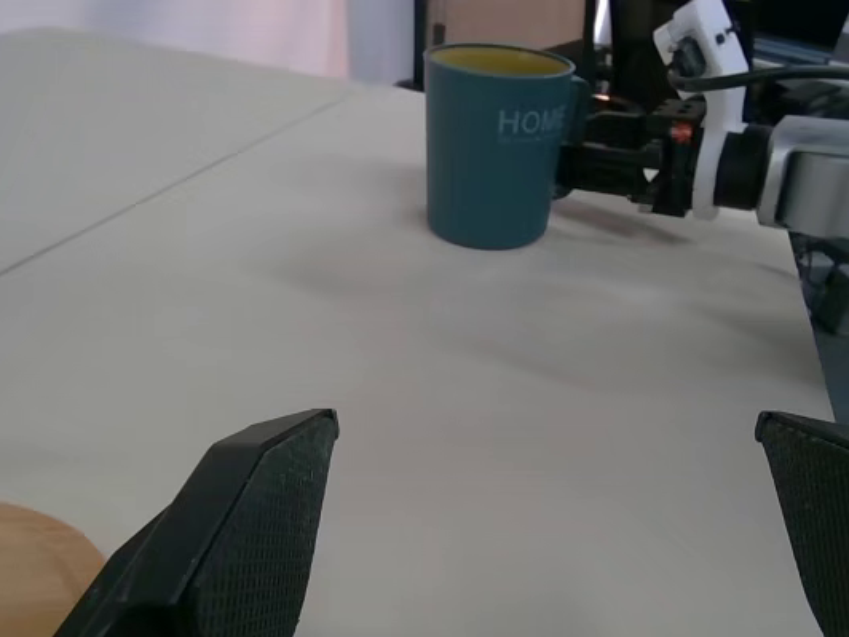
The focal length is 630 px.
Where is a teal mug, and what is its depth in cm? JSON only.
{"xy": [497, 144], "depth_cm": 32.2}
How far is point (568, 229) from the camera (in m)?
0.392
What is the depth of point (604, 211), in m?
0.421
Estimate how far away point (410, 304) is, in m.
0.307
